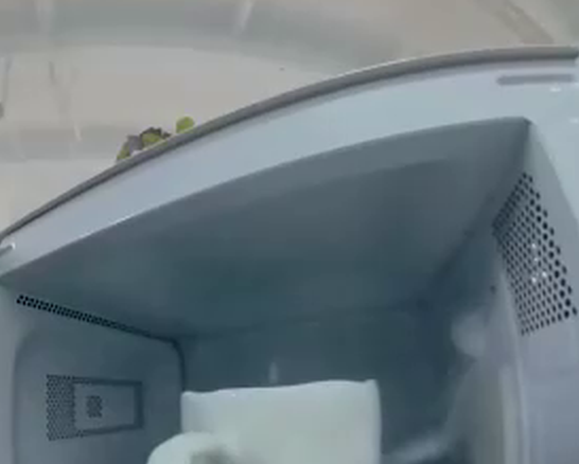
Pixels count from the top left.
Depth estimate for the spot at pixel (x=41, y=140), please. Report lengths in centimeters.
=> 294.2 centimeters
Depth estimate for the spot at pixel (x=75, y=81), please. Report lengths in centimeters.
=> 258.4 centimeters
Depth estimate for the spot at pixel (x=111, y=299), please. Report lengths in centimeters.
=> 21.1 centimeters
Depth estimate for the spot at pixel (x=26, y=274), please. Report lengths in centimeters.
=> 15.2 centimeters
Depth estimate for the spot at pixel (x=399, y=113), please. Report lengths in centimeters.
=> 12.5 centimeters
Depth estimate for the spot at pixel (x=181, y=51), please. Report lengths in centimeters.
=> 274.0 centimeters
